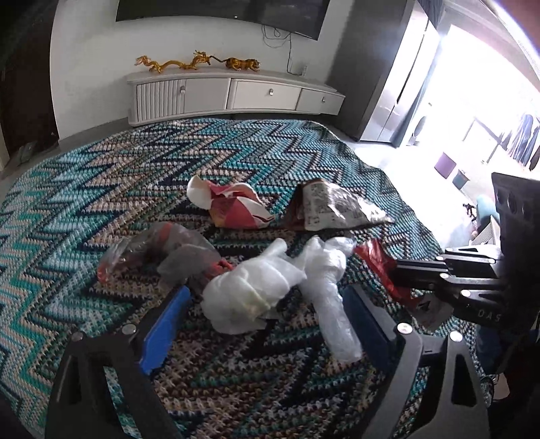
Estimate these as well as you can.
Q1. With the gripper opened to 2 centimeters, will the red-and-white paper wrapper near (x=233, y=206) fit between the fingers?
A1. Nope.

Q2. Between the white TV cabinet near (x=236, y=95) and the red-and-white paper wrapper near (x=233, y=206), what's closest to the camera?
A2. That would be the red-and-white paper wrapper.

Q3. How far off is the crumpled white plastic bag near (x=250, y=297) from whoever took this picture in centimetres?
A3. Estimated at 9.7 centimeters.

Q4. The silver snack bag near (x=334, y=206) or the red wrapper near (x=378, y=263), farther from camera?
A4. The silver snack bag is the more distant one.

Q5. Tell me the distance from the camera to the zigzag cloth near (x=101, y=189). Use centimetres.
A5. That's 15.6 centimeters.

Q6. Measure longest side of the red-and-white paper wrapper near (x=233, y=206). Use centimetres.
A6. About 6.3 centimeters.

